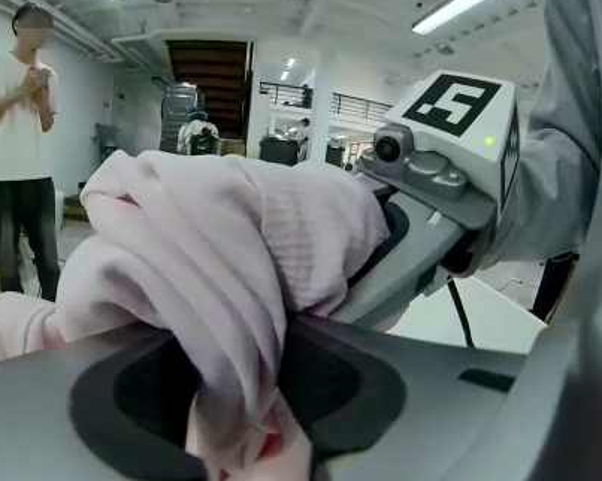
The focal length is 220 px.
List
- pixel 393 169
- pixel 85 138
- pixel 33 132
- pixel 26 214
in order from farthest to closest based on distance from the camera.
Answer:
pixel 85 138 > pixel 26 214 > pixel 33 132 > pixel 393 169

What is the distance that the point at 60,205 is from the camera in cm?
157.2

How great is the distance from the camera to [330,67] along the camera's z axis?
261.3 cm

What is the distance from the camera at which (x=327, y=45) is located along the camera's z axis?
2.481 meters

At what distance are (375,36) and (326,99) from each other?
1.215m

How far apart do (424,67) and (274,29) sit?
2.440 m

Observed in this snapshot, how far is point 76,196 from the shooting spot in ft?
7.472

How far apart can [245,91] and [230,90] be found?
0.963ft

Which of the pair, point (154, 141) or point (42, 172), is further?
point (154, 141)

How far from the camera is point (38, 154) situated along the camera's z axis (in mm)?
529

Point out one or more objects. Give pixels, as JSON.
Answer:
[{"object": "person", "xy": [18, 169]}, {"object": "cloth", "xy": [233, 256]}]

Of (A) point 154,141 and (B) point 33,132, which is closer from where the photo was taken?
(B) point 33,132

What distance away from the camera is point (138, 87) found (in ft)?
10.662

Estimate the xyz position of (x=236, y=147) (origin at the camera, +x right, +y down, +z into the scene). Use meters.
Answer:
(-0.800, -1.221, 2.698)

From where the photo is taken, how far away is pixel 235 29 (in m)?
2.052

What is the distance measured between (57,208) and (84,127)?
67.99 inches

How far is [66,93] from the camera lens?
5.148ft

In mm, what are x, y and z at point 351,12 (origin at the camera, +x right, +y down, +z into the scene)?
(812, -2609, 1971)
